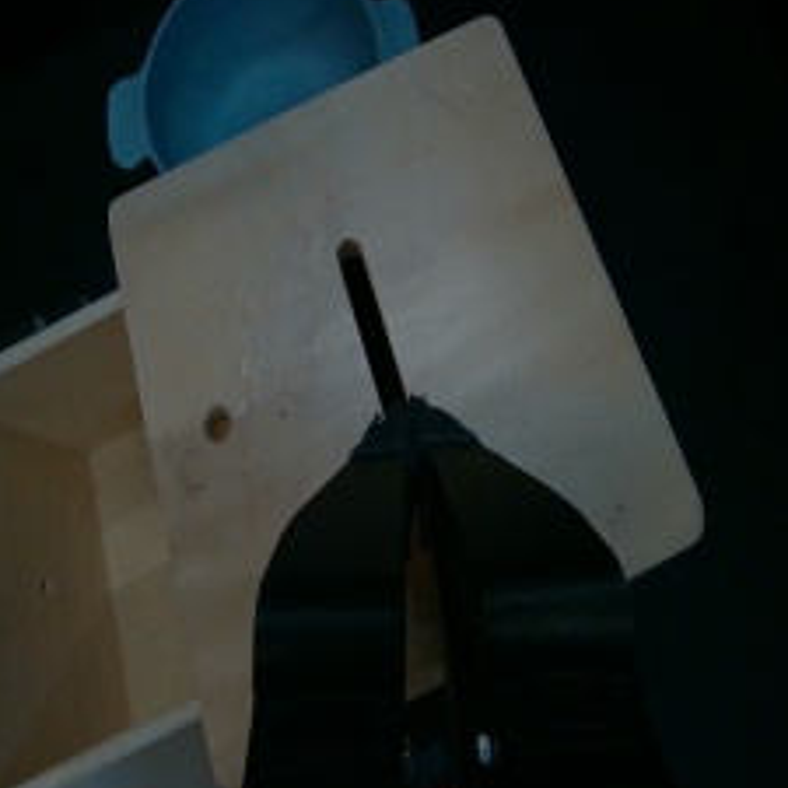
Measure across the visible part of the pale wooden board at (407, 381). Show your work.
Physical size: about 14.6 cm
Opposite edges: (159, 488), (613, 294)
Apparent size = sqrt((613 - 159)^2 + (488 - 294)^2) = 494 px
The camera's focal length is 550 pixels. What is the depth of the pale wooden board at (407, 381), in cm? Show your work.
Distance = focal length * physical size / apparent size = 550 * 14.6 / 494 = 16.3 cm
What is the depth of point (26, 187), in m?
0.32
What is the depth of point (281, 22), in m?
0.30
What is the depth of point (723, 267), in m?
0.27
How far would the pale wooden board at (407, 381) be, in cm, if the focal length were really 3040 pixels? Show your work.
Distance = focal length * physical size / apparent size = 3040 * 14.6 / 494 = 89.8 cm
